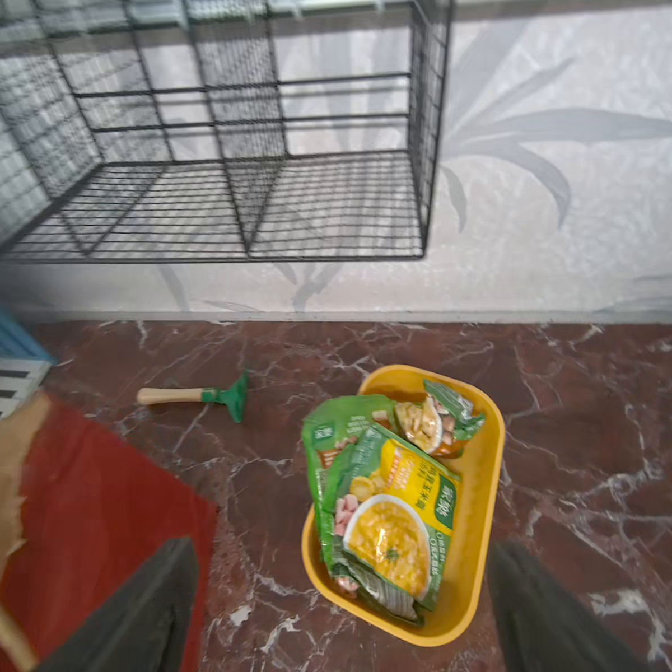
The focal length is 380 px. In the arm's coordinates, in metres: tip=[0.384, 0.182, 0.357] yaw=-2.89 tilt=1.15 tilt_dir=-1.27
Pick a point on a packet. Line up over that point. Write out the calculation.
Packet: at (438, 423)
Spot straight below the gripper: (379, 638)
Gap right in the image ≈ 0.075 m
Gap up in the image ≈ 0.172 m
Image right, in the arm's axes = (cos(yaw), sin(yaw)) = (cos(-2.89), sin(-2.89)) = (-0.969, -0.249)
Image up, in the arm's axes = (-sin(yaw), cos(yaw)) = (0.249, -0.969)
Move = gap right × image right + gap up × image up = 0.075 × (-0.969, -0.249) + 0.172 × (0.249, -0.969) = (-0.030, -0.185) m
Goal = tip + move = (0.384, 0.182) + (-0.030, -0.185) = (0.354, -0.003) m
Distance to move = √((-0.030)² + (-0.185)²) = 0.187 m
Lined up before moving (within 0.02 m)? 0.187 ≥ 0.02, so no
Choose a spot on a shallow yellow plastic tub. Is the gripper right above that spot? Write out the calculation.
Shallow yellow plastic tub: at (393, 381)
Spot straight below the gripper: (379, 638)
Gap right in the image ≈ 0.033 m
Gap up in the image ≈ 0.237 m
Image right, in the arm's axes = (cos(yaw), sin(yaw)) = (cos(-2.89), sin(-2.89)) = (-0.969, -0.249)
Image up, in the arm's axes = (-sin(yaw), cos(yaw)) = (0.249, -0.969)
Move = gap right × image right + gap up × image up = 0.033 × (-0.969, -0.249) + 0.237 × (0.249, -0.969) = (0.027, -0.238) m
Goal = tip + move = (0.384, 0.182) + (0.027, -0.238) = (0.411, -0.056) m
Distance to move = √(0.027² + (-0.238)²) = 0.240 m
Lined up (within 0.02 m)? 0.240 ≥ 0.02, so no
